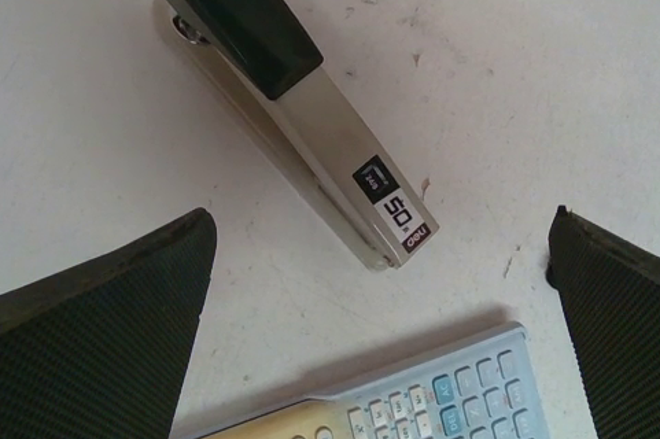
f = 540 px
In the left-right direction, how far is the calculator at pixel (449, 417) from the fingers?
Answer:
right: 2.7cm
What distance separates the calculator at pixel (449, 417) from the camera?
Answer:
about 22.2cm
